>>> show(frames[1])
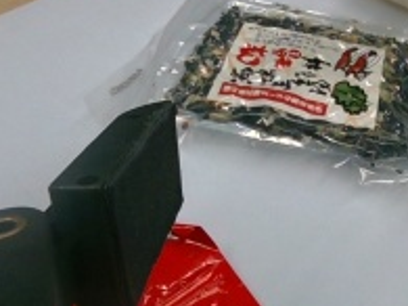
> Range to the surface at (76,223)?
0.078 m.
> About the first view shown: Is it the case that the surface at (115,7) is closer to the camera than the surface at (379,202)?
No.
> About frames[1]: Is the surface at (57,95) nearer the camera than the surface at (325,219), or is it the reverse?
The surface at (325,219).
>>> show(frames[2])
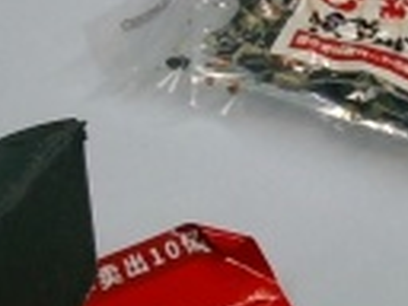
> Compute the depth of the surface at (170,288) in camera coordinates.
0.228 m.
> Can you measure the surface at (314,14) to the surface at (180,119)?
0.085 m.
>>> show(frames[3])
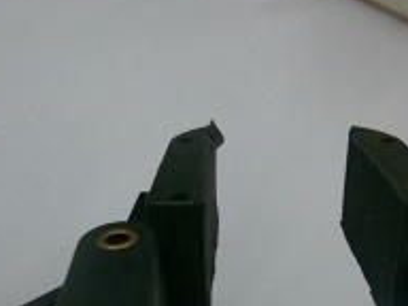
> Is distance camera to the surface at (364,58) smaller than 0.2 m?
No.
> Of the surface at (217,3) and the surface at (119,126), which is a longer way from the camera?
The surface at (217,3).
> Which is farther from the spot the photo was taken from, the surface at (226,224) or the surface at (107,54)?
The surface at (107,54).
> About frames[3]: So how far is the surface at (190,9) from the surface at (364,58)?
0.133 m.
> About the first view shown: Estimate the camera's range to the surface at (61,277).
0.071 m.
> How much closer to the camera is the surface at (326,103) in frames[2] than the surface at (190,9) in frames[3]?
0.064 m.
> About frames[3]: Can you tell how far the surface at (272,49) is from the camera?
0.328 m.
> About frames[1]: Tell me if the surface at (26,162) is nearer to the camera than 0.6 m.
Yes.
